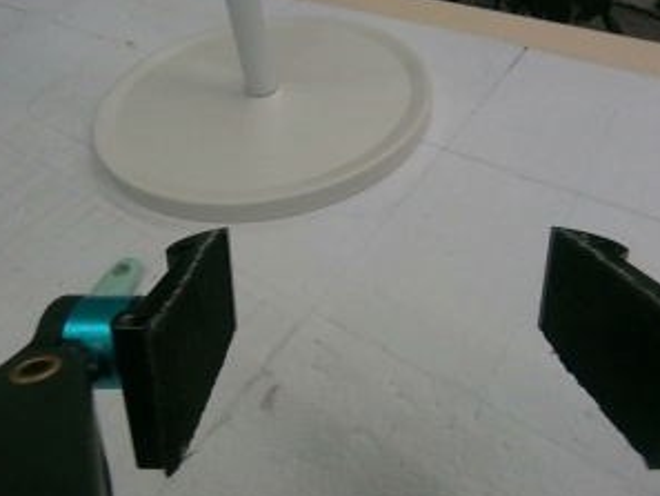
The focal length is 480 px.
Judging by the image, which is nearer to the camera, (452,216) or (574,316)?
(574,316)

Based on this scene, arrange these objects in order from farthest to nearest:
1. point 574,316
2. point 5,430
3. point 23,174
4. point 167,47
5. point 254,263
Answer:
point 167,47 → point 23,174 → point 254,263 → point 574,316 → point 5,430

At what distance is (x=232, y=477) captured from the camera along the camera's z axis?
16.2cm

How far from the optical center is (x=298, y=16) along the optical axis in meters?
0.359

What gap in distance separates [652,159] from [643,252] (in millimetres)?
69

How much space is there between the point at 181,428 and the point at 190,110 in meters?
0.245

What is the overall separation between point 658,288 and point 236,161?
20.8 centimetres

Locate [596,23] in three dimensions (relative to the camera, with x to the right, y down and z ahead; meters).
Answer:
(0.576, -0.485, 1.020)

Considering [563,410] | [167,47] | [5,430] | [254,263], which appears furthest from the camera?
[167,47]

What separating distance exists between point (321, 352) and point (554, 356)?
88mm

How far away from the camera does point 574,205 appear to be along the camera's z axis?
0.228 m

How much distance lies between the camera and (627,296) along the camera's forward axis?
77 millimetres

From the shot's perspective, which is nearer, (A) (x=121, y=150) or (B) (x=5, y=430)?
(B) (x=5, y=430)

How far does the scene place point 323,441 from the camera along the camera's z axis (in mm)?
167

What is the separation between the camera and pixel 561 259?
3.74 inches

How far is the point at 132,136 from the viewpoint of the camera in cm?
27.4

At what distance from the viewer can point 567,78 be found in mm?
301

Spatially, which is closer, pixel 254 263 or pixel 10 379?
pixel 10 379

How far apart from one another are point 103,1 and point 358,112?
1.100 ft

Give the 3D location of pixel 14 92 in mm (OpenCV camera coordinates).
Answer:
(-229, -113, 350)

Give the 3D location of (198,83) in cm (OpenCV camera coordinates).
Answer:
(-8.3, -10.5, 30.6)

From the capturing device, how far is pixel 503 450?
15.9cm

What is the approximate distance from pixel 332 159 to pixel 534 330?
12.4 centimetres
